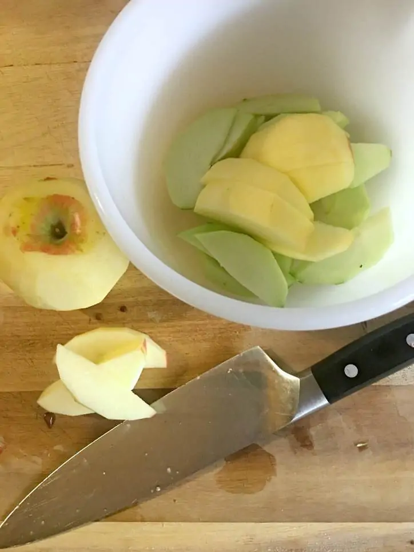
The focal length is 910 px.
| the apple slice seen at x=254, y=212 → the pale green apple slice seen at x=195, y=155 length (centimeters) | 7.0 |
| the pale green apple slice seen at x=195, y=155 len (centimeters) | 6.9 |
